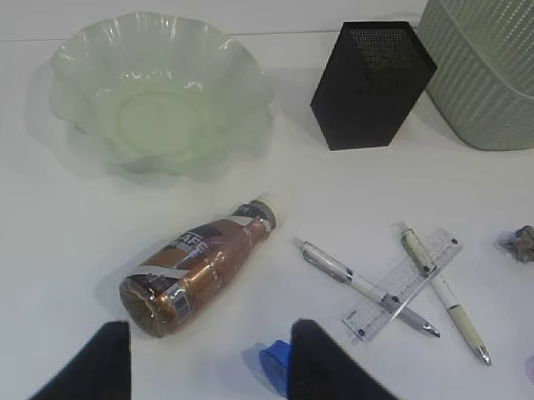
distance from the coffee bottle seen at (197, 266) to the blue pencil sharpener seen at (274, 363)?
Approximately 9.3 cm.
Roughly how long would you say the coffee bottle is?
Approximately 15.2 cm.
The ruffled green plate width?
Approximately 21.0 cm.
